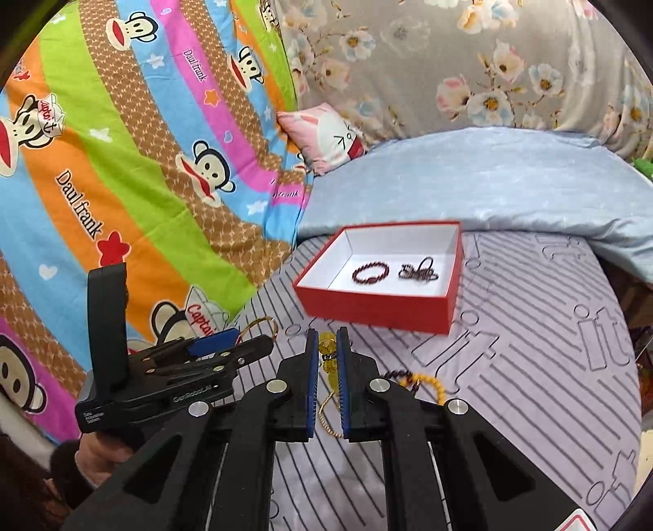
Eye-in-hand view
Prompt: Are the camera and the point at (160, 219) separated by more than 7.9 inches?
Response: Yes

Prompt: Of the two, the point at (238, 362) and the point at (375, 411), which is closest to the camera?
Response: Going with the point at (375, 411).

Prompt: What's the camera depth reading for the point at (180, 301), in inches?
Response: That's 16 inches.

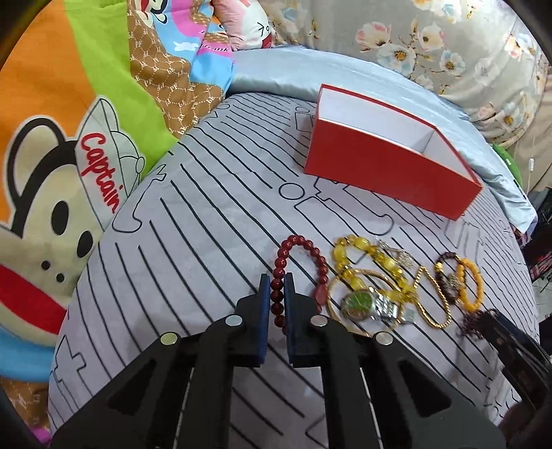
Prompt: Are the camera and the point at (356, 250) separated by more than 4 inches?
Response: Yes

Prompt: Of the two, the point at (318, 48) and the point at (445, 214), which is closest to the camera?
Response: Going with the point at (445, 214).

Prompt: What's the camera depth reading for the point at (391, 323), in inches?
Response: That's 5 inches.

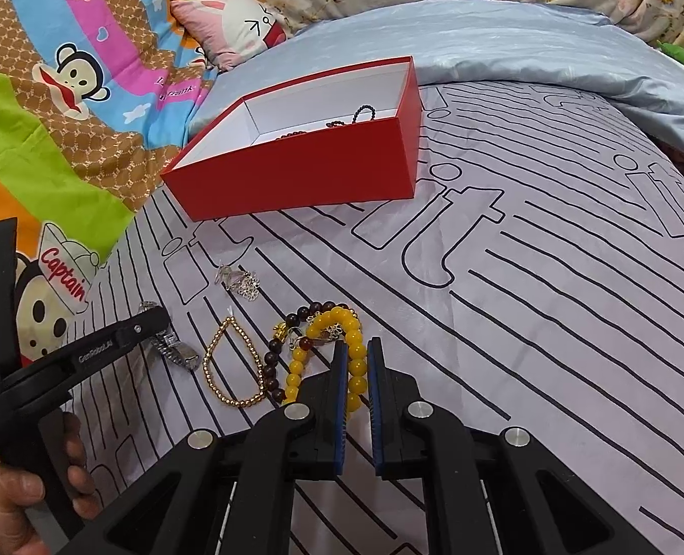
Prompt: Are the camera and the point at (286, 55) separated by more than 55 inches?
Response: No

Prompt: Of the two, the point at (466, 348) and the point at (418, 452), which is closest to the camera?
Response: Going with the point at (418, 452).

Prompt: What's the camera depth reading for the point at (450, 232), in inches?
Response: That's 8 inches.

